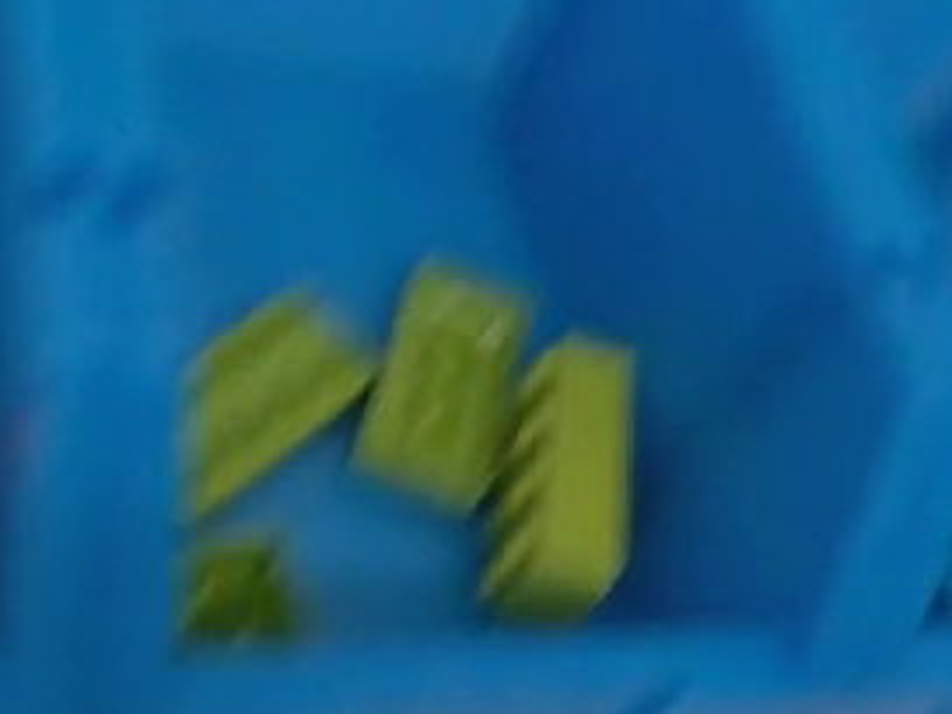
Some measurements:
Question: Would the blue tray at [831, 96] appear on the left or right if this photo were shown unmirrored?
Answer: right

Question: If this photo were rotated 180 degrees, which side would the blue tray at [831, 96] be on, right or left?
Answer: left

